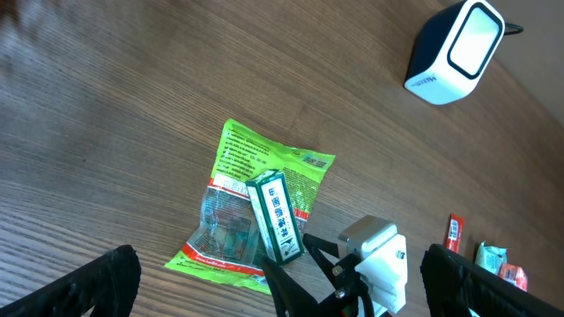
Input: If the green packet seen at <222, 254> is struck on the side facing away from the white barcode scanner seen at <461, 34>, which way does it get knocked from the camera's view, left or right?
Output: right
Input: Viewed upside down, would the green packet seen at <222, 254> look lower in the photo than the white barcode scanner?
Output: no
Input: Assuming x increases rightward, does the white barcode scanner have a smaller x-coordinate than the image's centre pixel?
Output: no
